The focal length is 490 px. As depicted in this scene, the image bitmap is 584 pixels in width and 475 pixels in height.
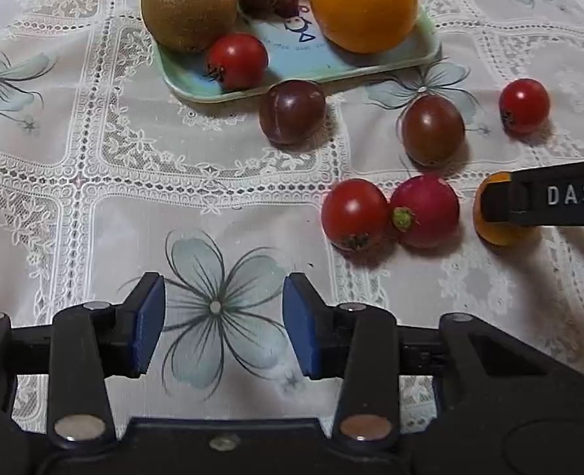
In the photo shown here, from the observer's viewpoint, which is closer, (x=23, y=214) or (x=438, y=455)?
(x=438, y=455)

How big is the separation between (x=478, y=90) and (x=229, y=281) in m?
0.198

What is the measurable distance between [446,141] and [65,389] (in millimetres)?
229

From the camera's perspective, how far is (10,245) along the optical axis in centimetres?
20.0

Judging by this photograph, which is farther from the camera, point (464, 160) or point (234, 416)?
point (464, 160)

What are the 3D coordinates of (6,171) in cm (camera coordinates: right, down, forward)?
(-13.9, -3.0, 20.7)

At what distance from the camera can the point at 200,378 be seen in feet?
0.658

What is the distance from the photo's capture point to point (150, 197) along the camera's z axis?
22.9 centimetres

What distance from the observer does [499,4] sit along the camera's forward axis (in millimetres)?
329

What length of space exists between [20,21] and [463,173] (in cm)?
28.9

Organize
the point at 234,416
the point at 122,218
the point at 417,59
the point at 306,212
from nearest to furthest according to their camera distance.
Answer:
the point at 234,416 → the point at 122,218 → the point at 306,212 → the point at 417,59

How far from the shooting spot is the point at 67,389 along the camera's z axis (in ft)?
0.227

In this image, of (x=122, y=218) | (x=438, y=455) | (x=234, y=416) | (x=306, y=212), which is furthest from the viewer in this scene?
(x=306, y=212)

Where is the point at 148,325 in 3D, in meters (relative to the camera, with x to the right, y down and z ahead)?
(-0.035, 0.023, 0.117)

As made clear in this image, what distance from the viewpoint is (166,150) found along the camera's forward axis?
246mm

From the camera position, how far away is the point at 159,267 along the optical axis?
8.40 inches

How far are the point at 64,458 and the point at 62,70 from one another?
0.248 metres

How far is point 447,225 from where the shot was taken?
0.228 metres

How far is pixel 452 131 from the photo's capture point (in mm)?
251

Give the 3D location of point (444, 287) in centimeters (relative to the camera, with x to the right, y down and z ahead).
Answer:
(7.6, 2.6, 23.4)

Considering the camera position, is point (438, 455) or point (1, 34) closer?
point (438, 455)

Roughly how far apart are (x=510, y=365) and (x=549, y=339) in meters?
0.171

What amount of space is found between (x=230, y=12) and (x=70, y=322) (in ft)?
0.729
